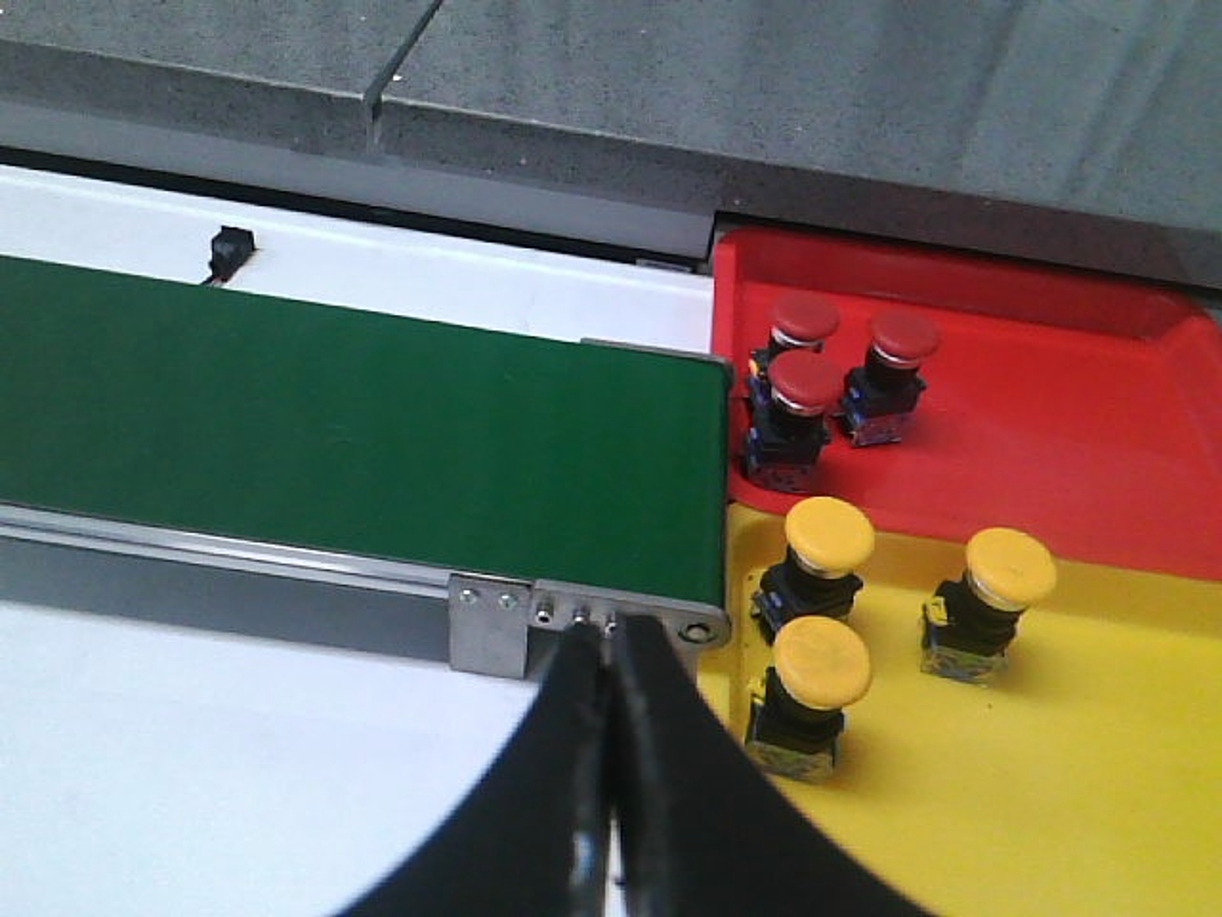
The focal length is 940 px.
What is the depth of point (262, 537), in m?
0.374
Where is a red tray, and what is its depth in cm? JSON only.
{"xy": [1066, 425], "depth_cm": 56.9}
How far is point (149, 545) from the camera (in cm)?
37.7
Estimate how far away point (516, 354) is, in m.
0.464
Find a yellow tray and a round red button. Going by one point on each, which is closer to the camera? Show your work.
Yellow tray: pixel (1058, 788), depth ~ 40.4 cm
Round red button: pixel (804, 377), depth ~ 46.1 cm
Comparison: 40.4 < 46.1
Closer: yellow tray
